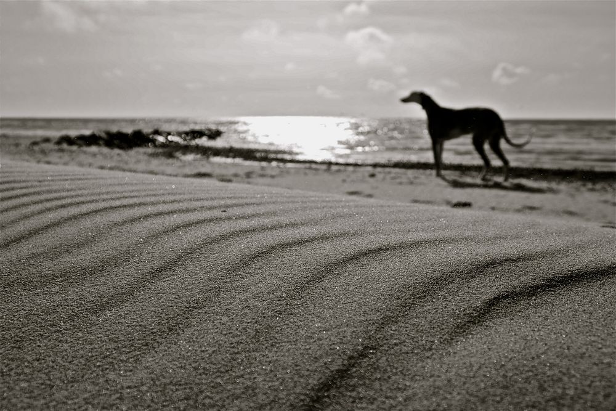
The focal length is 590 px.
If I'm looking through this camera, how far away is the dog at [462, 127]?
16.1 ft
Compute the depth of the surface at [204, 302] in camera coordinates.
6.1 ft
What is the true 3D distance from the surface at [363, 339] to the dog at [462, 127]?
11.4 ft
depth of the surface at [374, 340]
5.9 ft
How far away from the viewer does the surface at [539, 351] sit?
5.8 ft
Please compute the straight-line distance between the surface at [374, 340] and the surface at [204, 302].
1.8 ft
